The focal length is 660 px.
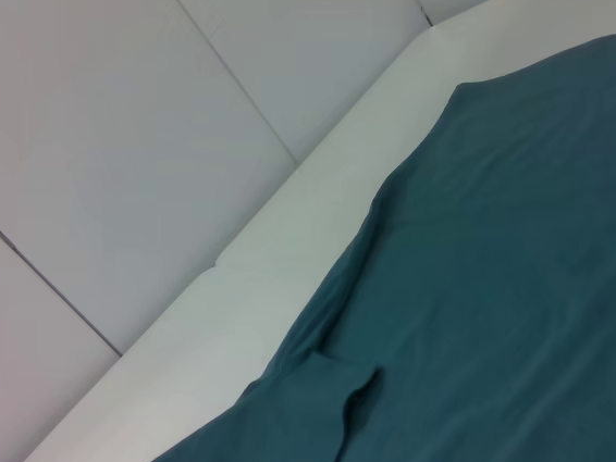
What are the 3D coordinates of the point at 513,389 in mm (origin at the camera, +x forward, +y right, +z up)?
(360, 111, -86)

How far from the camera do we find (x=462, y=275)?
1.574ft

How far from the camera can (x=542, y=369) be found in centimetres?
35.9

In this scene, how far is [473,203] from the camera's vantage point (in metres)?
0.553

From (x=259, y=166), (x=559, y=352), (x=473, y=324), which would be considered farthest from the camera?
(x=259, y=166)

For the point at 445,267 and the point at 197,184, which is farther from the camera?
the point at 197,184

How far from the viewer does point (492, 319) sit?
1.374ft

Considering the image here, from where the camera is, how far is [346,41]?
106.0 cm

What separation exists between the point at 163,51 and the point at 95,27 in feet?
0.300

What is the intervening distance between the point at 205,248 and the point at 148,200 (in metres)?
0.102

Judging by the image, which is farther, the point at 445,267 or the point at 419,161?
the point at 419,161

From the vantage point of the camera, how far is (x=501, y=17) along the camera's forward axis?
0.933 meters

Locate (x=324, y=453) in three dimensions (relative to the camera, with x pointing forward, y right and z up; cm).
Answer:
(40.8, 1.0, -13.8)

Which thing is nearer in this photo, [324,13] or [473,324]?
[473,324]

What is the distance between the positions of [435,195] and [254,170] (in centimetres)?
40.0

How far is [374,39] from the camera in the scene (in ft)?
3.593

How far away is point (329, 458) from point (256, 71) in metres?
0.674

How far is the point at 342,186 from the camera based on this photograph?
0.796m

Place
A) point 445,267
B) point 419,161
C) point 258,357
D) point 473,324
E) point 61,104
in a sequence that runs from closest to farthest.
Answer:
point 473,324 < point 445,267 < point 258,357 < point 419,161 < point 61,104

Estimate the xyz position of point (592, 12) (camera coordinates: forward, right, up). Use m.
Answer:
(0.735, 0.312, 0.240)

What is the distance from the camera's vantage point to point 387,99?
95.9 cm

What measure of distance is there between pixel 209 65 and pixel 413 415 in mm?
653

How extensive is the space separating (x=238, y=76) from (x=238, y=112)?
5.1cm
